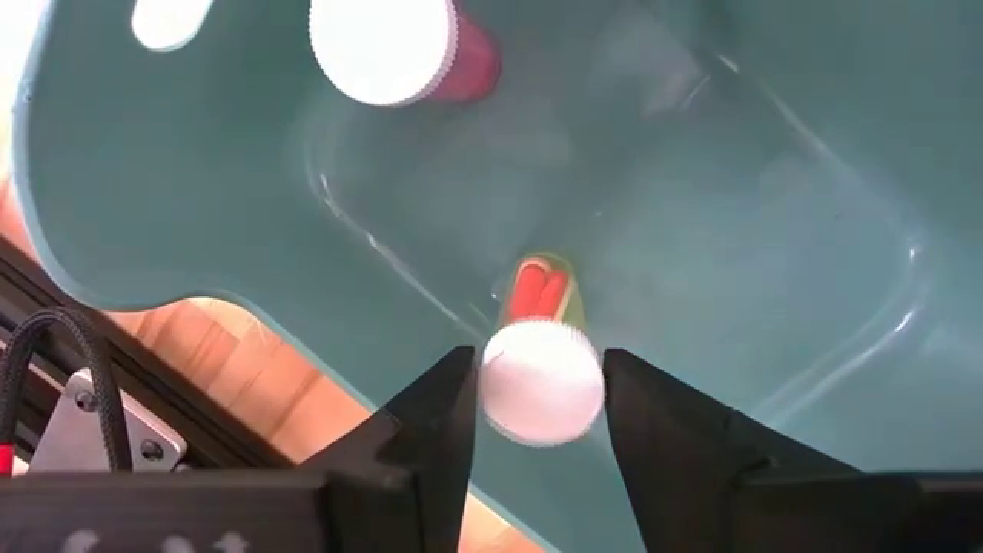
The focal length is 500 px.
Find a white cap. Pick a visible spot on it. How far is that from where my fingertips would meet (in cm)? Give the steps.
Where the fingertips would meet: at (542, 368), depth ≈ 11.0 cm
White cap: at (541, 377), depth ≈ 10.0 cm
Ahead = object depth − fingertip depth = 10.0 − 11.0 = -1.0 cm
Right of the fingertips ≈ -0.1 cm
Down from the fingertips ≈ 0.0 cm
Straight-line distance = √(ahead² + right² + down²) = √((-1.0)² + (-0.1)² + 0.0²) = 1.0 cm
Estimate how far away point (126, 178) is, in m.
0.105
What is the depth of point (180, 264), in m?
0.117
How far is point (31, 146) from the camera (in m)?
0.090
